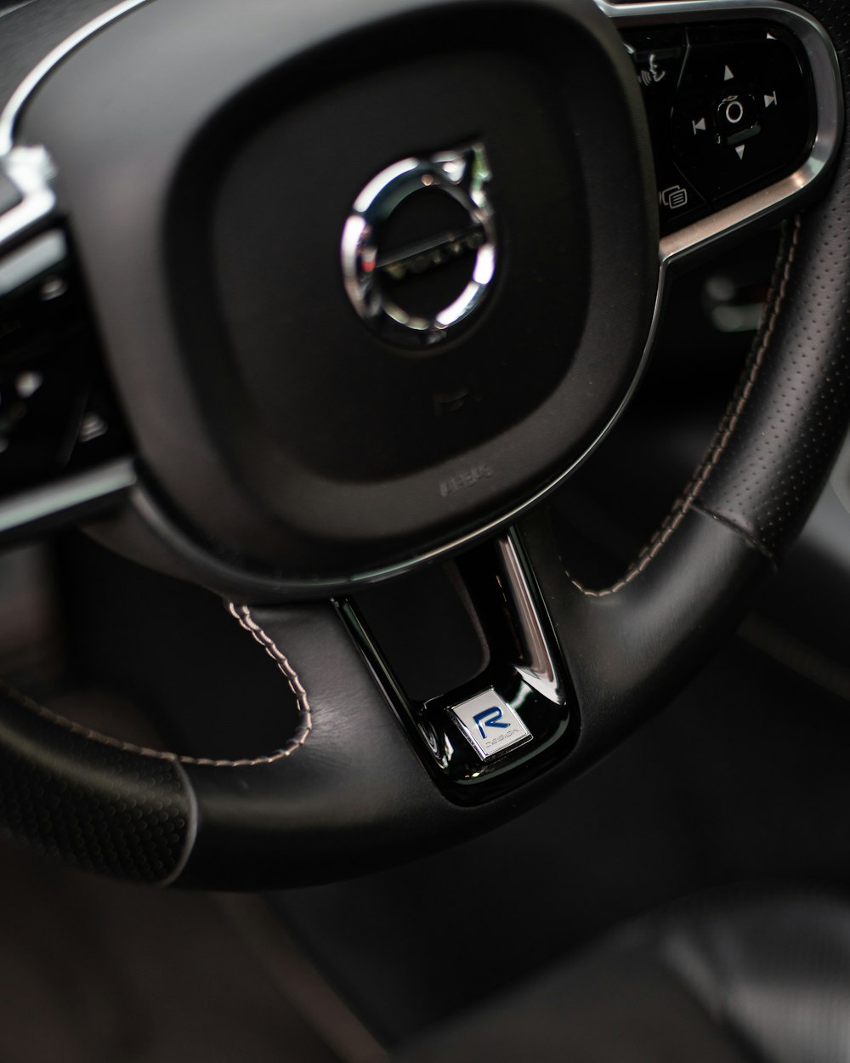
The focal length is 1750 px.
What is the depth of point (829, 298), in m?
0.49
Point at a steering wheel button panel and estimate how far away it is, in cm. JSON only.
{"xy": [721, 110], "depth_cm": 47.2}
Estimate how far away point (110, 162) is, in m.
0.40
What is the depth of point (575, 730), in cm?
45.9
